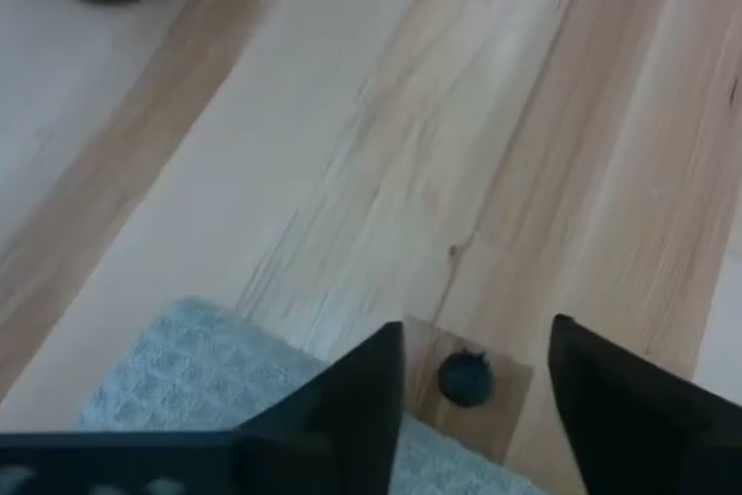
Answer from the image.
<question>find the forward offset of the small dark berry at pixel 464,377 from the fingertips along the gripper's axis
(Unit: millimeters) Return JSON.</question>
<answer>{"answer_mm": 17}</answer>
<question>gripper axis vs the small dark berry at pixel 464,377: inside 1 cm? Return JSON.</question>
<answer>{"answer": false}</answer>
